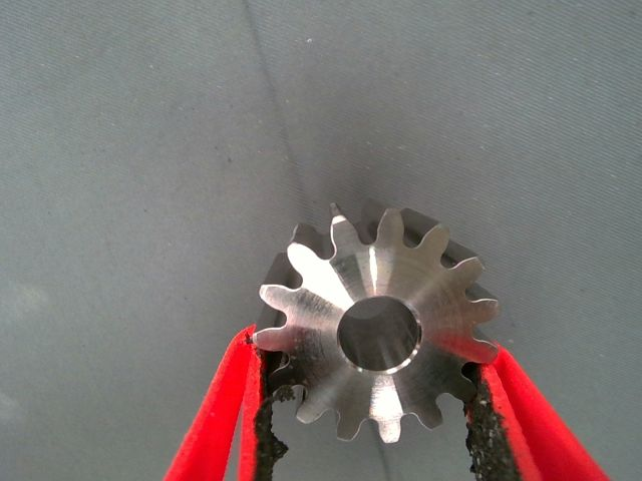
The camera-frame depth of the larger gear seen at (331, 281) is 7.3 centimeters.
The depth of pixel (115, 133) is 15.5 centimeters.
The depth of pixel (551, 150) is 16.0 centimeters.
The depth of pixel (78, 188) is 16.1 centimeters.
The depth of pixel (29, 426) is 19.2 centimeters.
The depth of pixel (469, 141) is 15.9 centimeters.
